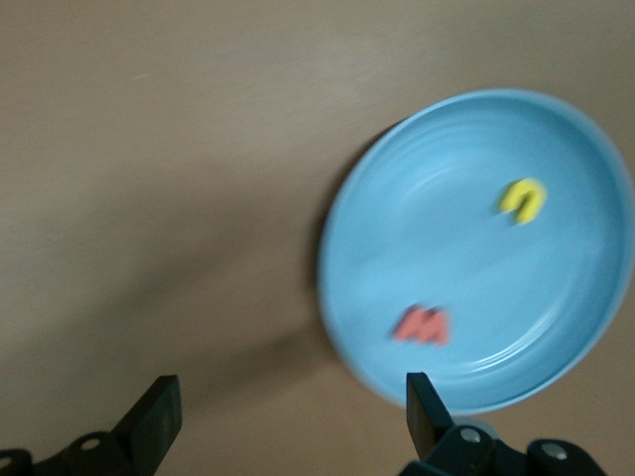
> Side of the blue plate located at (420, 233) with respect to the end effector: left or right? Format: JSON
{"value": "right"}
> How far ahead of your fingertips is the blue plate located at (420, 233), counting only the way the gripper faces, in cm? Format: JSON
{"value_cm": 7.9}
